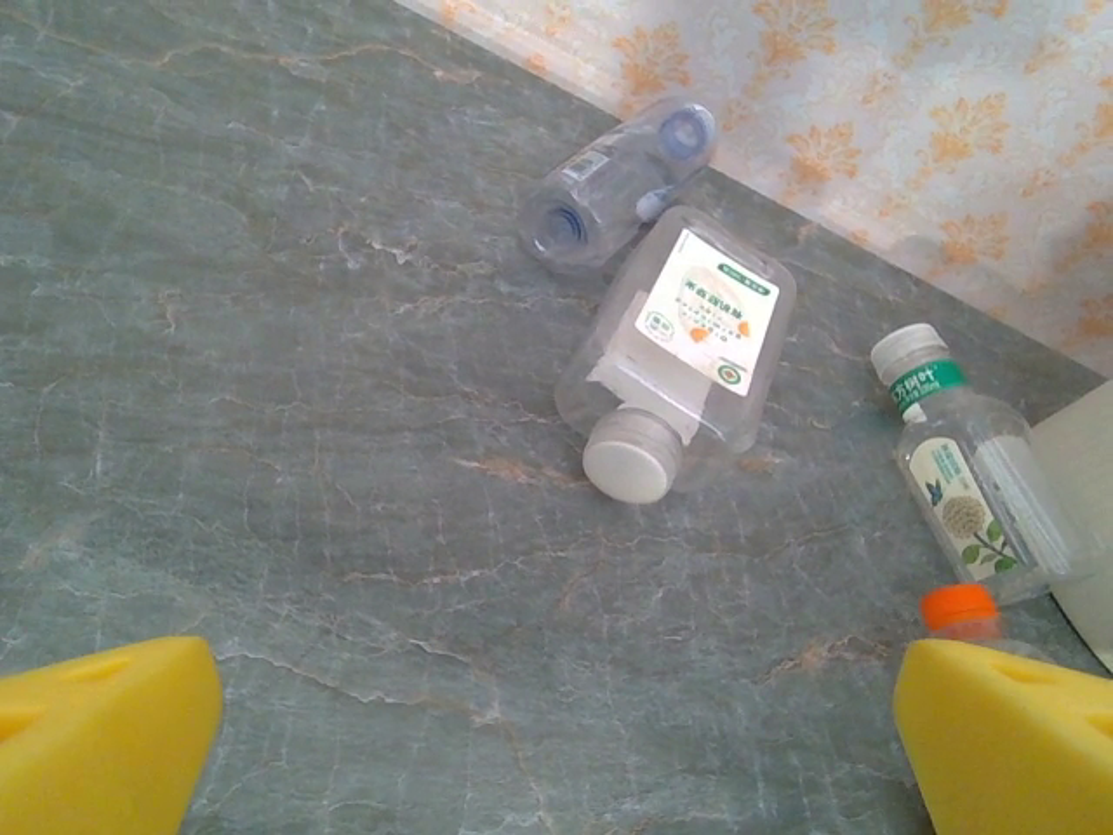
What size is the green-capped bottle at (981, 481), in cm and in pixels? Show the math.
True span ≈ 16.1 cm
Opposite edges: (893, 332), (1045, 588)
Span in the image = sqrt((1045 - 893)^2 + (588 - 332)^2) = 298 px
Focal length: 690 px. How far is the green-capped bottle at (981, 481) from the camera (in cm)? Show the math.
Distance = focal length * true span / span in the image = 690 * 16.1 / 298 = 37.3 cm
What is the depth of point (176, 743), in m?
0.085
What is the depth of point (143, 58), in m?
0.343
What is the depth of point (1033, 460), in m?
0.372
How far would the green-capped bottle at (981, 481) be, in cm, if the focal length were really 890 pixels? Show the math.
Distance = focal length * true span / span in the image = 890 * 16.1 / 298 = 48.1 cm
